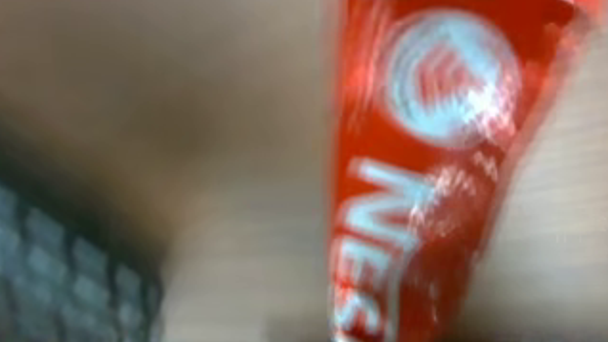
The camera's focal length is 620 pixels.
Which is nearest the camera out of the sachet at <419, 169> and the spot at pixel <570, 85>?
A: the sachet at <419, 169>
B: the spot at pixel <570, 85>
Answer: A
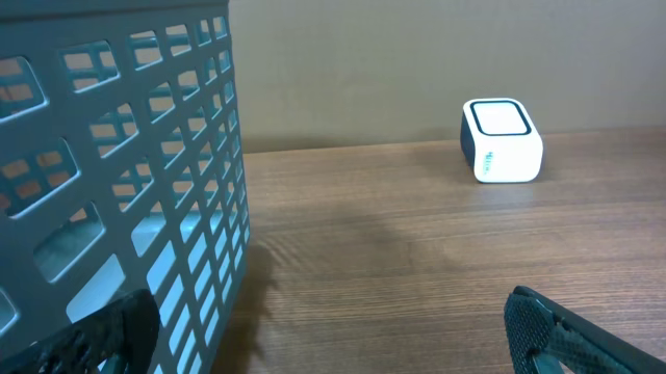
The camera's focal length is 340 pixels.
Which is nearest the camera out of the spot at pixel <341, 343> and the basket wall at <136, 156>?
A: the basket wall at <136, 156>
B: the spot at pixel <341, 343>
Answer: A
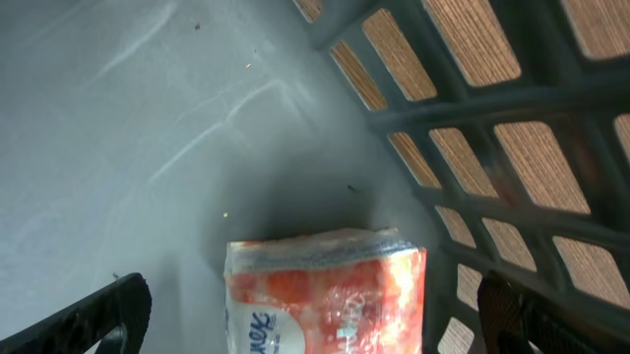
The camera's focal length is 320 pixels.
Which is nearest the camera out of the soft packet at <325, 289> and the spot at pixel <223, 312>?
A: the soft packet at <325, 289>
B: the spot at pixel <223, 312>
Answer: A
